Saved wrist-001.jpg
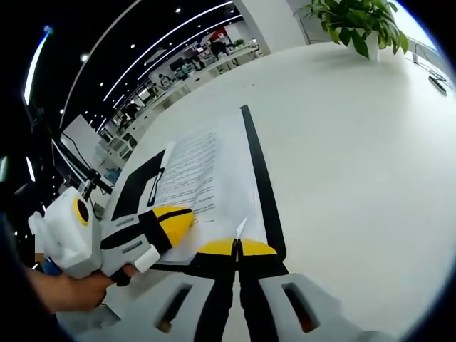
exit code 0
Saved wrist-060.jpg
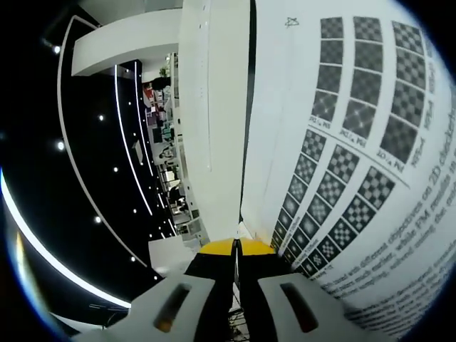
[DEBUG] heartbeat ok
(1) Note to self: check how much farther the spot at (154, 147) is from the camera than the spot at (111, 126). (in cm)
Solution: 202.2 cm
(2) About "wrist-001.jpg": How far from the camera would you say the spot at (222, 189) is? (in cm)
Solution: 18.0 cm
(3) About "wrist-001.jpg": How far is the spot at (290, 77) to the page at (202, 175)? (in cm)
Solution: 36.2 cm
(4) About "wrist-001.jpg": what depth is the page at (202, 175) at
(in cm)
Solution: 21.7 cm
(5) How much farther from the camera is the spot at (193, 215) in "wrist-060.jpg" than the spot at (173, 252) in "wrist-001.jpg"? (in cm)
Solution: 281.3 cm
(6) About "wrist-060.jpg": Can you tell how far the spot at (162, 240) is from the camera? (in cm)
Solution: 403.9 cm
